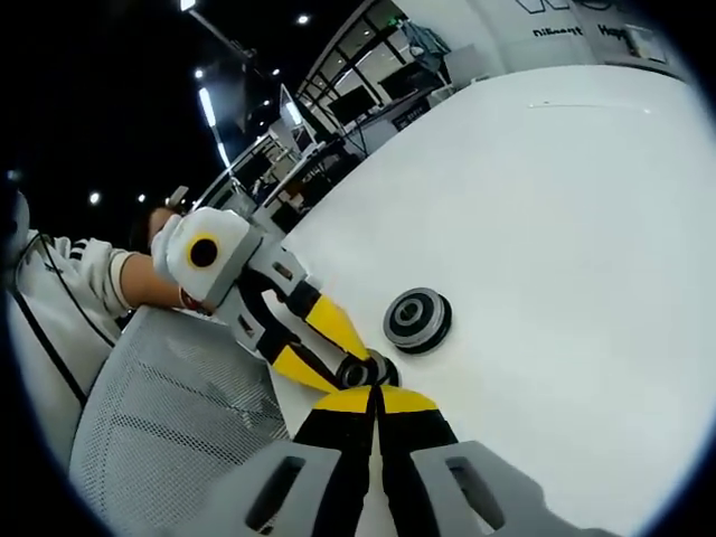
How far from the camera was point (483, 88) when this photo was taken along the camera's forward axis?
1.773ft

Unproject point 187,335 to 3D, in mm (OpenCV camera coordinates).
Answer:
(-230, 77, 231)

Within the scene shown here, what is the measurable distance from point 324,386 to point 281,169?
15.001ft

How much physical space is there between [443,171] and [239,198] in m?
5.170

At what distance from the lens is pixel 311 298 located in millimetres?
154

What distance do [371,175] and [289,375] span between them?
0.449 meters

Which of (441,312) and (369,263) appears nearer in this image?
(441,312)

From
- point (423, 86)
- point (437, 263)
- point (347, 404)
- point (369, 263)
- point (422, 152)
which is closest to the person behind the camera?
point (347, 404)

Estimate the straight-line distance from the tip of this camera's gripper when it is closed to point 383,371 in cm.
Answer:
0.9

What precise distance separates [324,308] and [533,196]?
0.631 ft

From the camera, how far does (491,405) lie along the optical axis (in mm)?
94

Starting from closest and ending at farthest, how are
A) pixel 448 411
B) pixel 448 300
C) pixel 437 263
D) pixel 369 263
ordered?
pixel 448 411, pixel 448 300, pixel 437 263, pixel 369 263

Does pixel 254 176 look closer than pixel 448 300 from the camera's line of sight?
No

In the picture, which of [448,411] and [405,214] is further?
[405,214]

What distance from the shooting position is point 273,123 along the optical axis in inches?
162.26

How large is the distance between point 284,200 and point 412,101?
259.1 cm

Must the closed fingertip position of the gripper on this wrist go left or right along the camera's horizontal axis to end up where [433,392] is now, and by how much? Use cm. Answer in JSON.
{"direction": "right", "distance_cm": 3.3}

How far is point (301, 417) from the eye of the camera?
0.163 m

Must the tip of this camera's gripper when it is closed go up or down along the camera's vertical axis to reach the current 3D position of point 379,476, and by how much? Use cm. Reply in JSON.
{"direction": "down", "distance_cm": 5.2}

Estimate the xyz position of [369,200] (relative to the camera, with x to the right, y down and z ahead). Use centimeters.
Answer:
(0.3, -12.2, 37.9)

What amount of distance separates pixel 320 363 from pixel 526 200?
209mm

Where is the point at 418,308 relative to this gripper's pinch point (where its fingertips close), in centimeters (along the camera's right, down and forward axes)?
(2.7, -4.1, 1.6)

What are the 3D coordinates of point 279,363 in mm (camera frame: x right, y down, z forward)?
(-59, 59, 142)

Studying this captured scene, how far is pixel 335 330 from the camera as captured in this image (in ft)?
0.468

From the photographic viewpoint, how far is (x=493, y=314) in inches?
5.00

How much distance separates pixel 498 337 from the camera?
116 mm

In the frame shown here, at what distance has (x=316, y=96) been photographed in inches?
147.27
